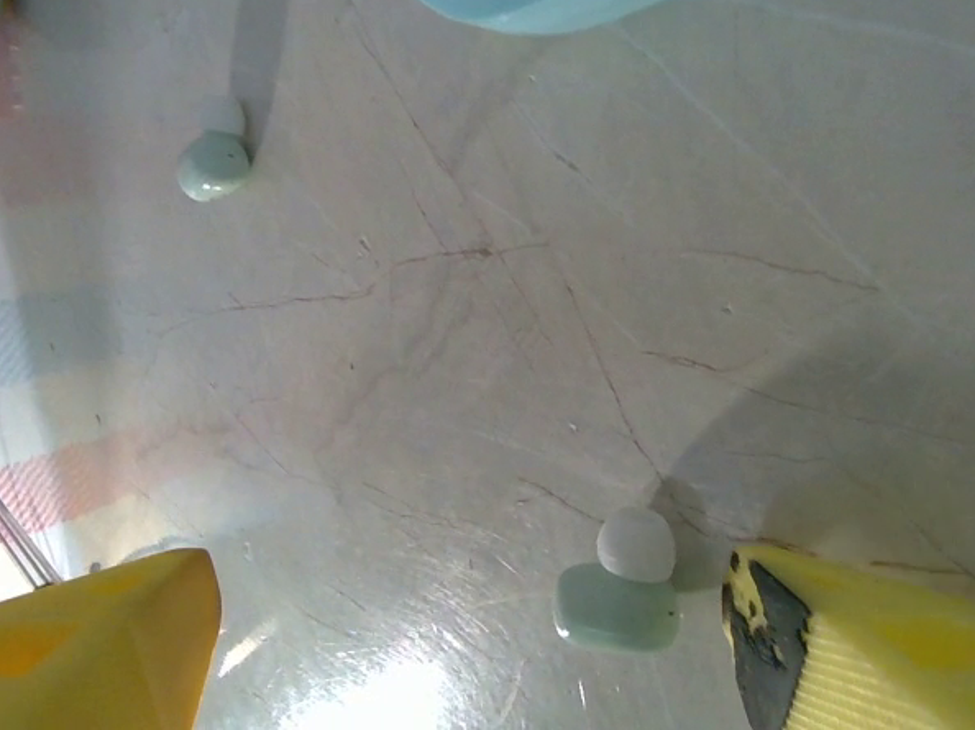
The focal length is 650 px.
Quick one: fingertip distance to the tiny earbud seen at (x=212, y=164)? Use millimeters. Tell me briefly. About 119 mm straight-line.
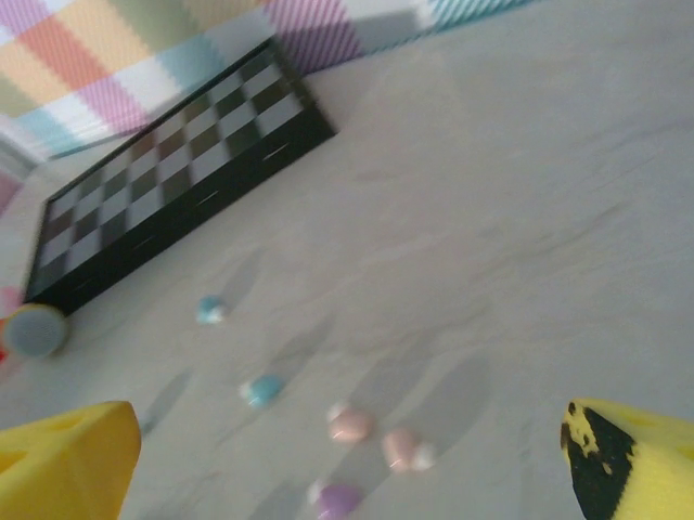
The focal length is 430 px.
Quick one: fingertip distance to the checkerboard seen at (x=244, y=107)? Use millimeters. Tell me briefly. About 405 mm straight-line.
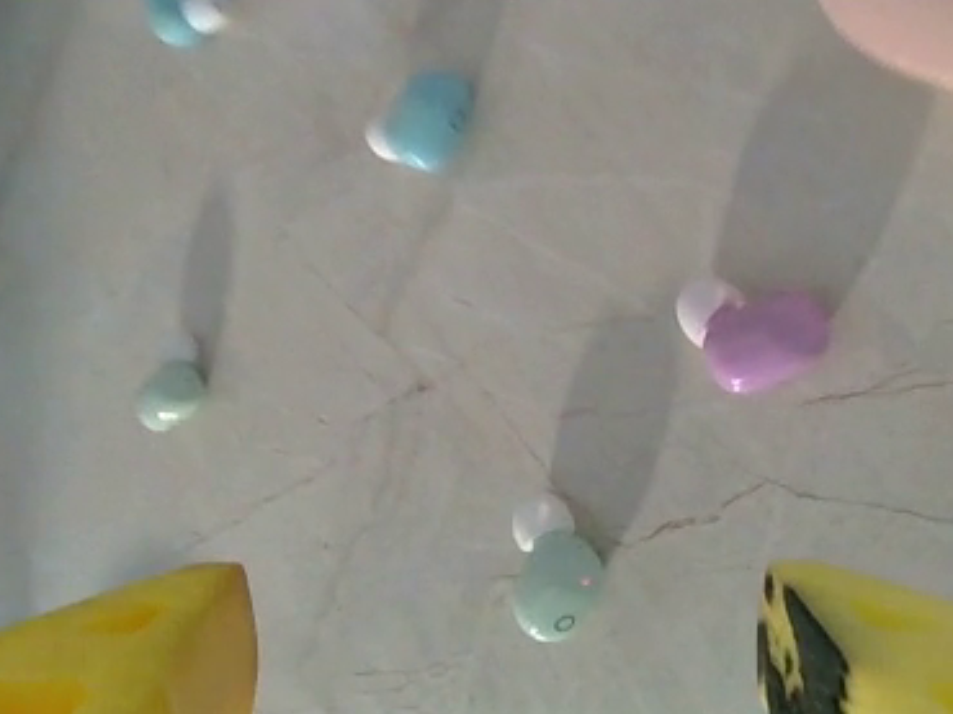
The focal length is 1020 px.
Quick one: fingertip distance to the pinkish plastic earbud seen at (x=761, y=344)? Use millimeters. Tell me briefly. About 88 mm straight-line.
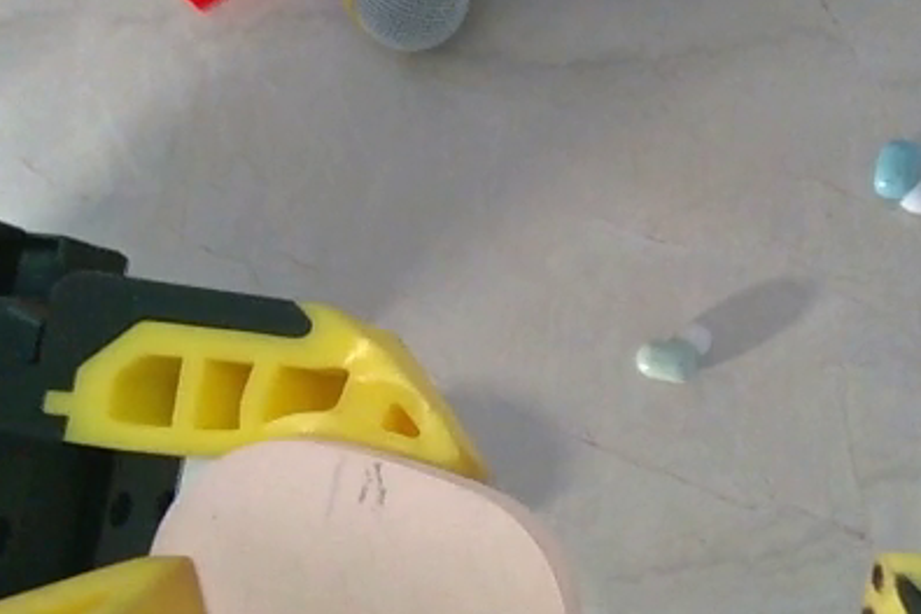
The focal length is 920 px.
Quick one: fingertip distance to the pale pink oval case seen at (x=392, y=603)? Use millimeters. Tell me briefly. About 32 mm straight-line.
